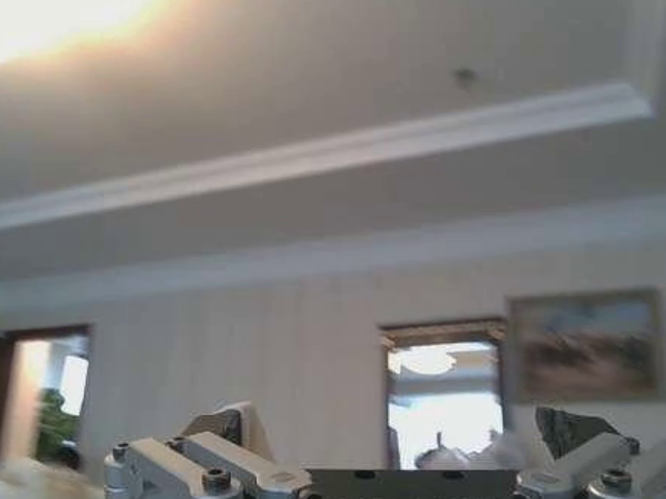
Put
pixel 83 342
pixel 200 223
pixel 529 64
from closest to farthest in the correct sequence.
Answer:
pixel 529 64 → pixel 200 223 → pixel 83 342

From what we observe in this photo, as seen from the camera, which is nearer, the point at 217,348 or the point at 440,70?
the point at 440,70

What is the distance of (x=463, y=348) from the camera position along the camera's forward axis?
3.418 meters

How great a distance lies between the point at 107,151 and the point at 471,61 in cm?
188.5

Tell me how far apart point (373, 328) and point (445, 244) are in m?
0.688

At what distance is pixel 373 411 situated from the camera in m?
3.542

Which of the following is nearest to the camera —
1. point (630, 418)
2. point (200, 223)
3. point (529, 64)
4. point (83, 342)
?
point (529, 64)

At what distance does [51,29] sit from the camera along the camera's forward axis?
2268 mm

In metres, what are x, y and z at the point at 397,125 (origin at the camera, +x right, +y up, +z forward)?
(0.313, 0.587, 2.875)

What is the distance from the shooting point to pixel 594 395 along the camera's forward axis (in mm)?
3089

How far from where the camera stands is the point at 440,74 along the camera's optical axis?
2.487 m

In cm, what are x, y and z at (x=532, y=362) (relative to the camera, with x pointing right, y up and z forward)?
(112.0, -63.6, 327.4)

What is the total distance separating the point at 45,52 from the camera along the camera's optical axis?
241.8 cm

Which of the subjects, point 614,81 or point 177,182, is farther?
point 177,182

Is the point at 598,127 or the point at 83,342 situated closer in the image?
the point at 598,127

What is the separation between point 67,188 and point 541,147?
2.634 meters

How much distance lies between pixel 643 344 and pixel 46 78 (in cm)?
313.8

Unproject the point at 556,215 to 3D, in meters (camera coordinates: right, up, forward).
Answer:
(1.315, 0.196, 3.456)

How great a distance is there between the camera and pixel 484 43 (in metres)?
2.307

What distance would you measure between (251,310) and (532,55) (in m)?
2.494

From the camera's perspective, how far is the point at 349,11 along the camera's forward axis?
7.115 ft

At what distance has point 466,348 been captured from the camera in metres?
3.410

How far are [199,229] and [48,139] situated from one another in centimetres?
103.7
